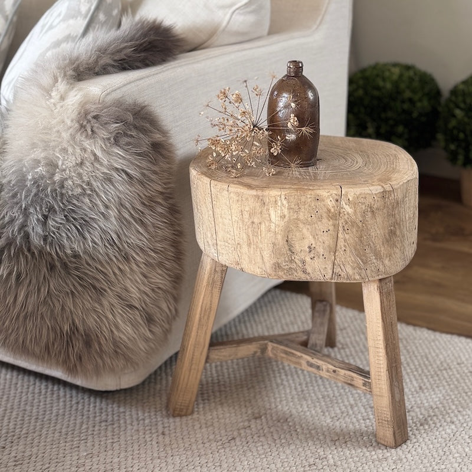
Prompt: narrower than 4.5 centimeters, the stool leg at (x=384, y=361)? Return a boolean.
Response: False

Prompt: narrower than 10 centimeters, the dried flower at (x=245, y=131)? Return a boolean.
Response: False

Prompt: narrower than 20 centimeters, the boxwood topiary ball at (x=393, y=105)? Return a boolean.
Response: False

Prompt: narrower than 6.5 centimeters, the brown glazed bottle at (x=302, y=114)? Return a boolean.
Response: False

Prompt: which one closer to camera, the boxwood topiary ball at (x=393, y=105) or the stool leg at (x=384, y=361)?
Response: The stool leg sits closer.

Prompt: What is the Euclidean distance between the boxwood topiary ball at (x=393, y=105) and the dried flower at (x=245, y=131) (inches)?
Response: Best guess: 56.7 inches.

